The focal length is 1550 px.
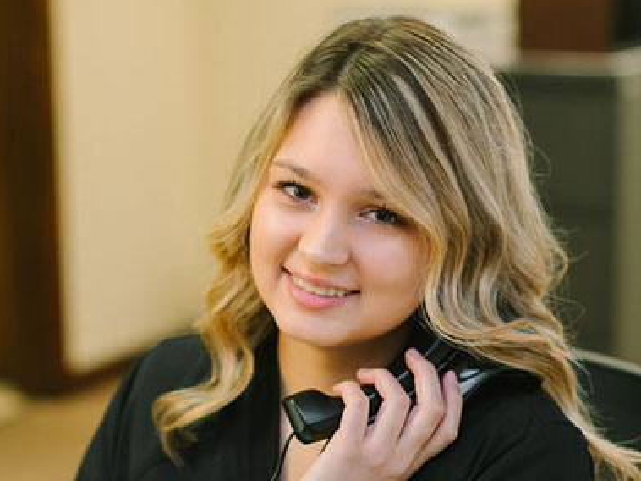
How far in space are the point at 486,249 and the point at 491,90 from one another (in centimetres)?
14

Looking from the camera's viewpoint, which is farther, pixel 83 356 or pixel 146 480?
pixel 83 356

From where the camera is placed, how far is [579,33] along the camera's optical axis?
3.99 meters

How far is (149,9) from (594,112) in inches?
62.5

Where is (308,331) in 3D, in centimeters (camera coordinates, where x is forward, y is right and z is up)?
(137, -1, -8)

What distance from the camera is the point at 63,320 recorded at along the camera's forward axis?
4.60 meters

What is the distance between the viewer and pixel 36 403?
4592 mm

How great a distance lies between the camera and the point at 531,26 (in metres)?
4.07

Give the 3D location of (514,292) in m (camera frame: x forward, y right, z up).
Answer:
(1.43, 0.18, -0.05)

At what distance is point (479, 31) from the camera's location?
173 inches

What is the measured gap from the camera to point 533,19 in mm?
4063

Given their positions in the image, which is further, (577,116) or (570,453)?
(577,116)

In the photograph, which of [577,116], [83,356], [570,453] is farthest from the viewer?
[83,356]

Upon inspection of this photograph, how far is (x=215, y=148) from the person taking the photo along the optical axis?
5.10m

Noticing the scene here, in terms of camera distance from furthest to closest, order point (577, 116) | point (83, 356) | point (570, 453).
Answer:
point (83, 356), point (577, 116), point (570, 453)

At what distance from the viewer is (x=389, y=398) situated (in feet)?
4.36

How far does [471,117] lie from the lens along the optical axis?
136 cm

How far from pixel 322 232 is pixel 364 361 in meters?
0.19

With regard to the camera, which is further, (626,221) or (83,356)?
(83,356)

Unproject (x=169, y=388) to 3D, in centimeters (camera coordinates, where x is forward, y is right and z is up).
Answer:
(159, -15, -15)

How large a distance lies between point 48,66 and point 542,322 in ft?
10.6

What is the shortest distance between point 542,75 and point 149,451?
2.59 metres

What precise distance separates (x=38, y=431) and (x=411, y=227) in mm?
3173
